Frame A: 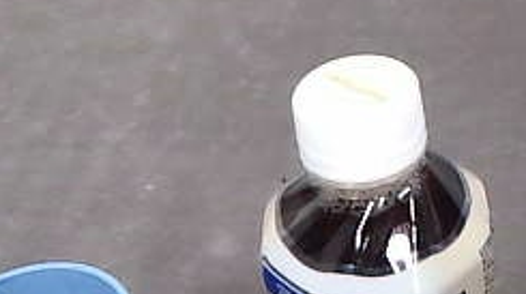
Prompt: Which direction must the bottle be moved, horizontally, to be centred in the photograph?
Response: left

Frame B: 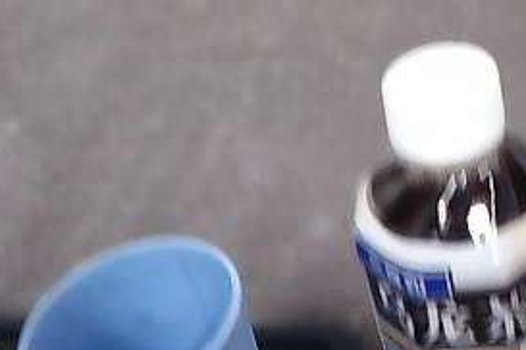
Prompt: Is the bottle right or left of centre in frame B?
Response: right

